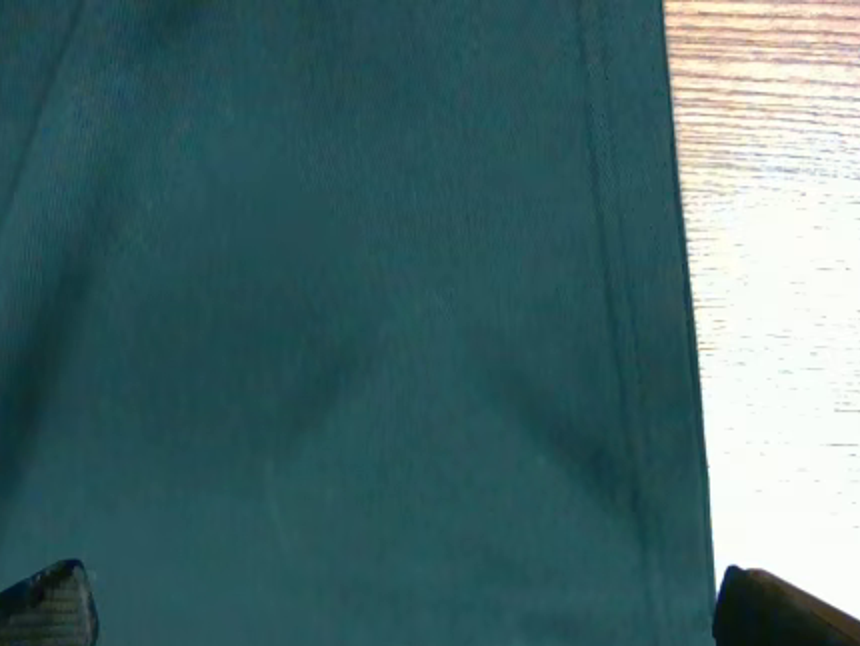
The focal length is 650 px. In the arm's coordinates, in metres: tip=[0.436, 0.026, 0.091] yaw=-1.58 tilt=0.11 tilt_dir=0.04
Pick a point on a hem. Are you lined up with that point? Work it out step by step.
Hem: pixel (645, 299)
Where the gripper would land: (423, 369)
Offset right in the picture ~ 0.062 m
Offset up in the picture ~ 0.022 m
Picture right, in the arm's axes = (cos(yaw), sin(yaw)) = (cos(-1.58), sin(-1.58)) = (-0.009, -1.000)
Picture up, in the arm's axes = (-sin(yaw), cos(yaw)) = (1.000, -0.009)
Move = offset right * picture right + offset up * picture up = 0.062 * (-0.009, -1.000) + 0.022 * (1.000, -0.009) = (0.021, -0.062) m
New position = tip + move = (0.436, 0.026) + (0.021, -0.062) = (0.457, -0.036) m
Distance to move = sqrt(0.021**2 + (-0.062)**2) = 0.065 m
Lined up (within 0.02 m)? 0.065 >= 0.02, so no
